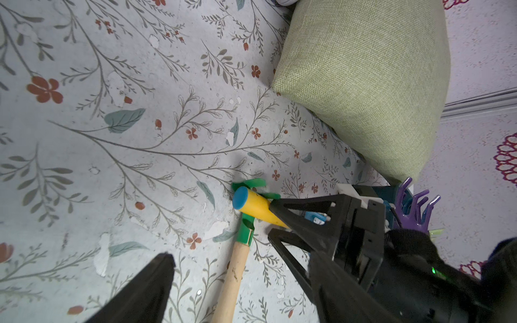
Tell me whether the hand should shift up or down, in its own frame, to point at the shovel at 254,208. down
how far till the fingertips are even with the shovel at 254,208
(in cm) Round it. 9cm
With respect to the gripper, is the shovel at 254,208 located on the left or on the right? right
